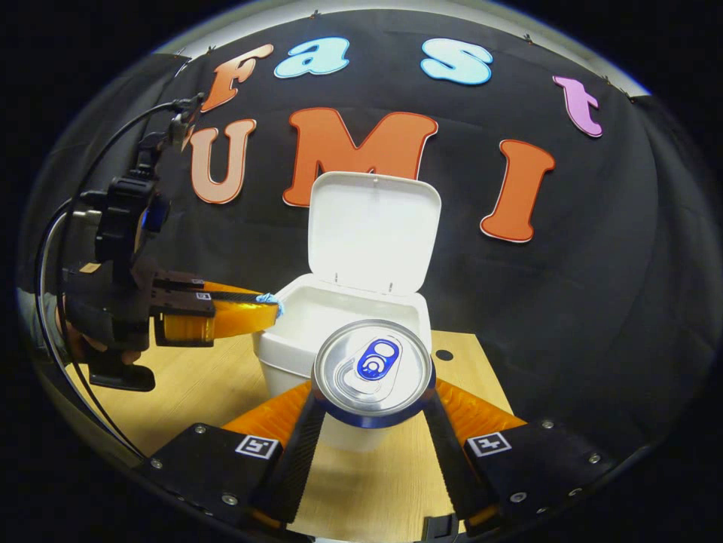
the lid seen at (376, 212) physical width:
18.5 centimetres
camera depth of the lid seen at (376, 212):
32.3 centimetres
